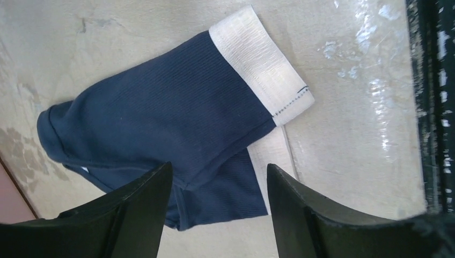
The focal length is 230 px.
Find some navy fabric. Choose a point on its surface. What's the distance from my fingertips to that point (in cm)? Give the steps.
Where the fingertips would meet: pixel (218, 168), depth ≈ 14.8 cm
Navy fabric: pixel (176, 111), depth ≈ 20.4 cm
Ahead = object depth - fingertip depth = 20.4 - 14.8 = 5.6 cm
Right of the fingertips ≈ -4.0 cm
Down from the fingertips ≈ -4.1 cm
Total distance = sqrt(ahead^2 + right^2 + down^2) = sqrt(5.6^2 + (-4.0)^2 + (-4.1)^2) = 8.0 cm
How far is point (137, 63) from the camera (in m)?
0.214
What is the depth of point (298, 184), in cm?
10.6
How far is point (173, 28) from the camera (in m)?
0.197
